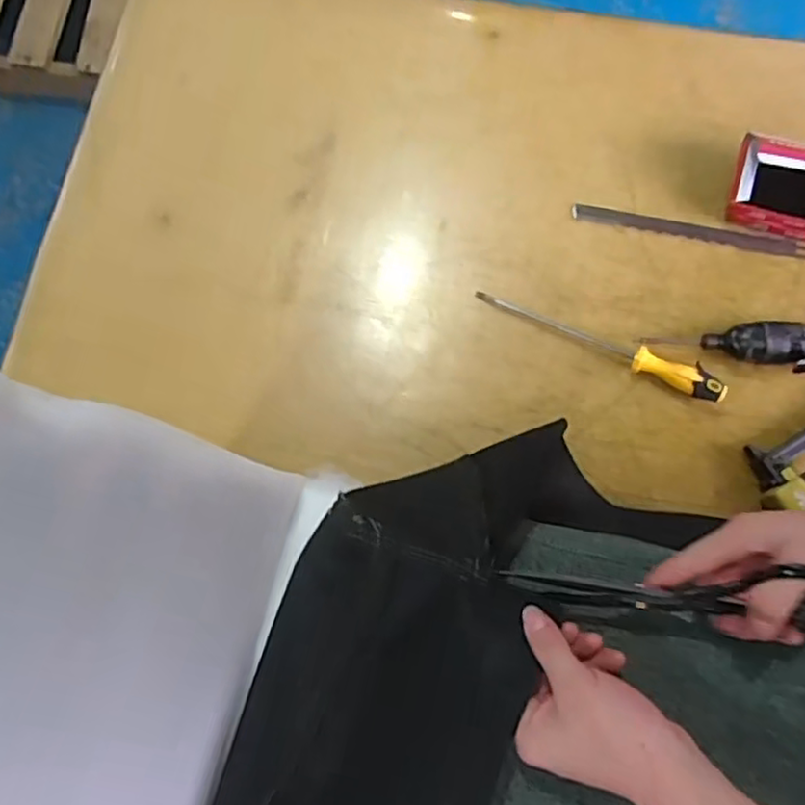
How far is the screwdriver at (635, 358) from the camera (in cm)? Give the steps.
Opposite edges: (477, 291), (722, 401)
Real size parallel to the image plane ≈ 30.4 cm
Size in pixels = √((722 − 477)² + (401 − 291)²) = 269 px
Focal length ≈ 680 px
Distance from the camera = focal length × real size ÷ size in pixels = 680 × 30.4 ÷ 269 = 76.8 cm
